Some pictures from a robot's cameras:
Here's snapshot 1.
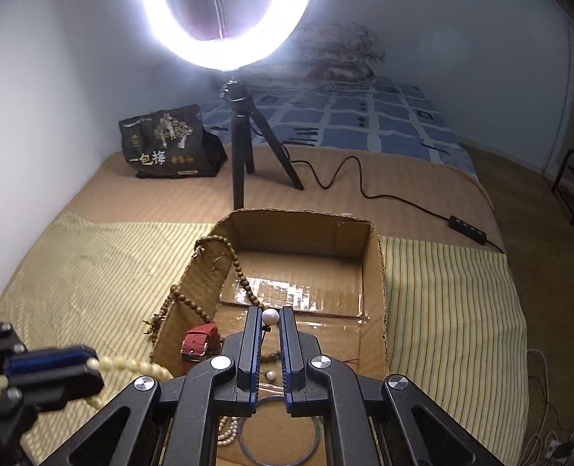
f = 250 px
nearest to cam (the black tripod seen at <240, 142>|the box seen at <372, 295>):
the box
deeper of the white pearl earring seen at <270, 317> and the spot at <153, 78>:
the spot at <153, 78>
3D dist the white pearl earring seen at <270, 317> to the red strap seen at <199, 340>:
91mm
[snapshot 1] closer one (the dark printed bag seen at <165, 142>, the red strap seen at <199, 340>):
the red strap
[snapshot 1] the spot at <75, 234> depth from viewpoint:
386mm
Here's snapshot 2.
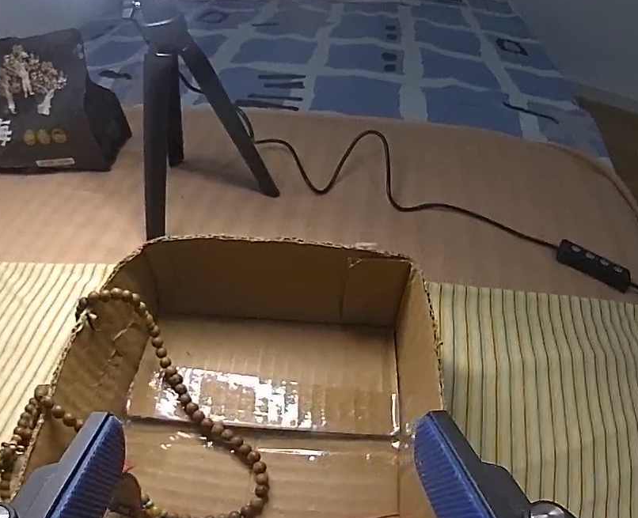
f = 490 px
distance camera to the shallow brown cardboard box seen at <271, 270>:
283mm
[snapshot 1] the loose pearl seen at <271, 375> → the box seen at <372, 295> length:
118mm
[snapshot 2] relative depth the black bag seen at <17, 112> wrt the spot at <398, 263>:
140mm
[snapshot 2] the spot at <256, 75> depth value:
644mm
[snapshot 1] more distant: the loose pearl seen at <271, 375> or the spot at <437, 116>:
the spot at <437, 116>
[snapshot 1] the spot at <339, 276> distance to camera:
271mm
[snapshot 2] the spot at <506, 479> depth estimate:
88mm
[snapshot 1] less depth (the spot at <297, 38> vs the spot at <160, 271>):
the spot at <160, 271>
